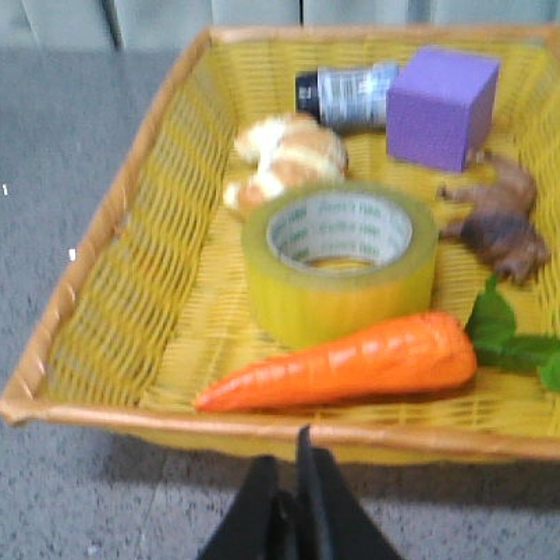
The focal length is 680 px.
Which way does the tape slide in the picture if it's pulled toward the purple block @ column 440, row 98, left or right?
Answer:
Right.
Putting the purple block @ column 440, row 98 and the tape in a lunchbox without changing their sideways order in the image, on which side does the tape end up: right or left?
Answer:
Left.
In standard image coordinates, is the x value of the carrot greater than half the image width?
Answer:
Yes.
